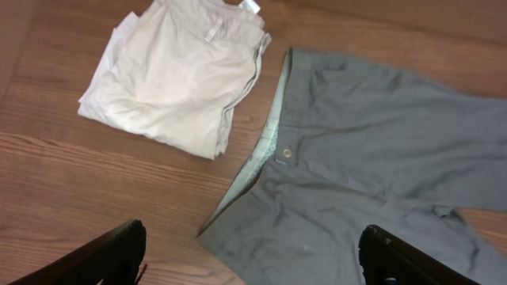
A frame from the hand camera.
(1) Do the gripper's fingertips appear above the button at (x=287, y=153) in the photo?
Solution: no
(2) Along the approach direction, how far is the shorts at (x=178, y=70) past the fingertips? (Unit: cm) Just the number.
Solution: 39.3
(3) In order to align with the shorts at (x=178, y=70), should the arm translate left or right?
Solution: left
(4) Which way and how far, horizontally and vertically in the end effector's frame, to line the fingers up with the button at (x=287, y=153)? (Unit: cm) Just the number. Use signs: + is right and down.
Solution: [6.2, 15.7]
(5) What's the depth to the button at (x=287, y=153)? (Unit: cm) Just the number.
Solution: 47.9
